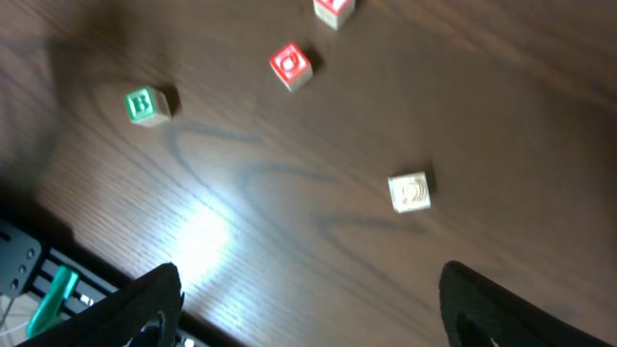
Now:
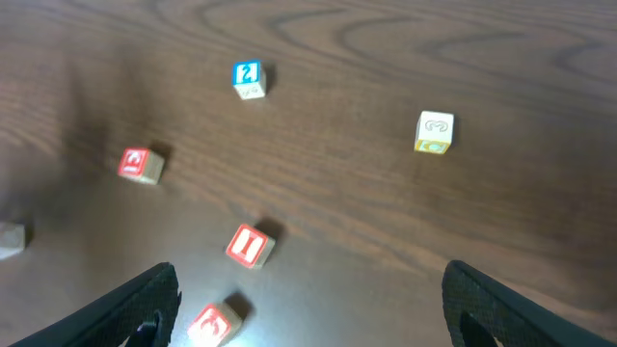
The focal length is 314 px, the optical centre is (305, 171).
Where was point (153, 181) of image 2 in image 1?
out of view
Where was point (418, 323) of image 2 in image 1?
[472, 96]
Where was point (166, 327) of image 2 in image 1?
on the gripper
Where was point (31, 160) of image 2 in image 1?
out of view
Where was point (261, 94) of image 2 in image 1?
out of view
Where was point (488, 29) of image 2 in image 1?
out of view
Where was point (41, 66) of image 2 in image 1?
out of view
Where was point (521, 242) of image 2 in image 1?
[587, 42]
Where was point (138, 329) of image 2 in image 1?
on the gripper
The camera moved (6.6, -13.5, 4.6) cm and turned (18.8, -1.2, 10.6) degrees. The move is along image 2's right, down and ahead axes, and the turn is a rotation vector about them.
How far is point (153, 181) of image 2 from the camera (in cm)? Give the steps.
Same point in image 1: out of view, so can't triangulate
Estimated depth ≈ 34.9 cm
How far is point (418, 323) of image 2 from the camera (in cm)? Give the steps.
Same point in image 1: (472, 96)
Lens distortion: small
With the camera's turn undone = (472, 96) rotated by (-18.8, 1.2, -10.6) degrees = (467, 171)
Shift in y = 171 - 323 = -152 px
Pixels from centre = 171 - 171 = 0 px
Depth = (focal length · move down - pixels from centre · move ahead) / shift = (314 · (-13.5) - 0 · 4.6) / (-152) = (-4239 - 0) / (-152) = -4239 / (-152) = 27.9 cm
